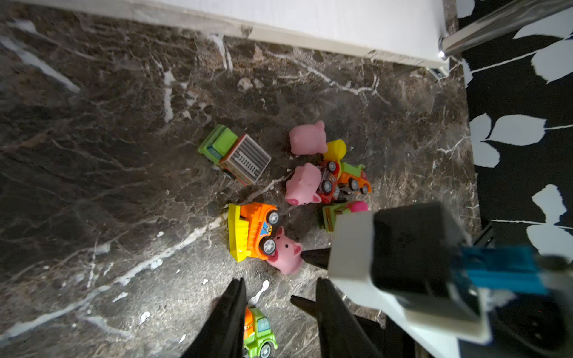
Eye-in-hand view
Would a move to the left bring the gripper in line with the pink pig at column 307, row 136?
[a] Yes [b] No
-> b
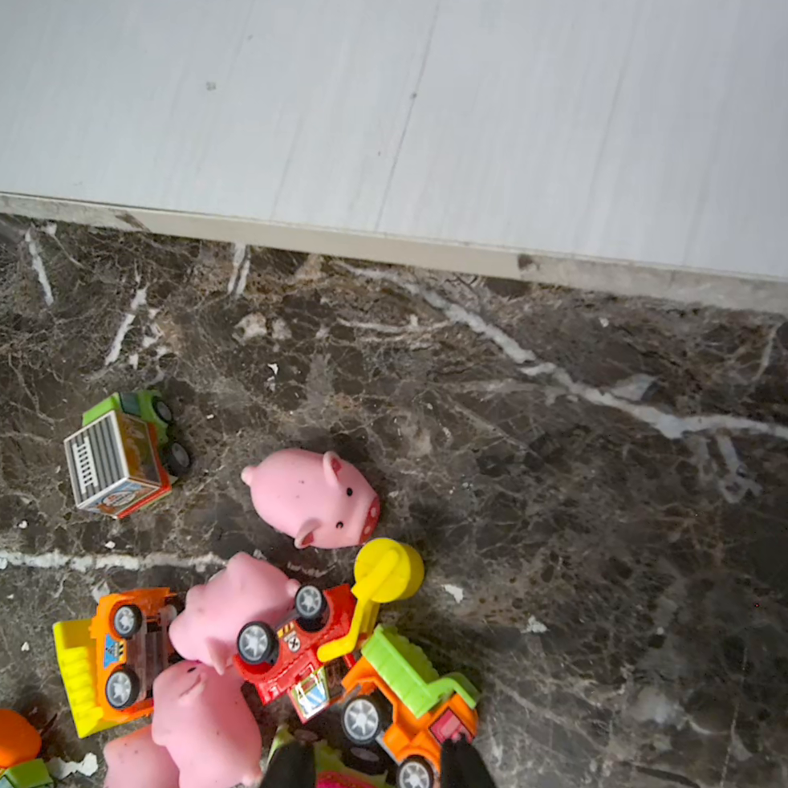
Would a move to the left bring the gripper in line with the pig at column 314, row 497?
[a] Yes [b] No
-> a
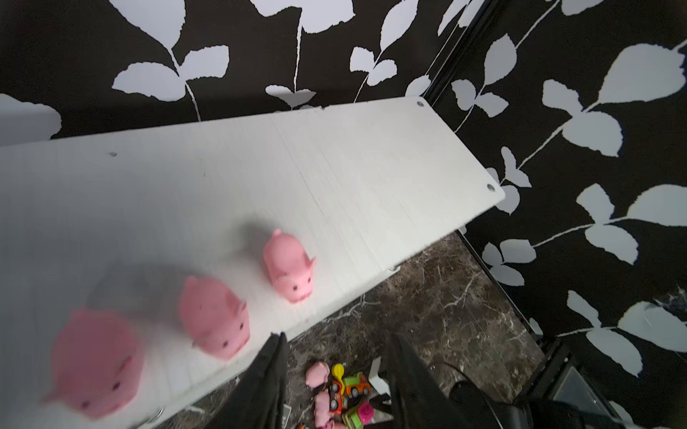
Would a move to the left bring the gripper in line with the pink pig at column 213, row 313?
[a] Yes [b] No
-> a
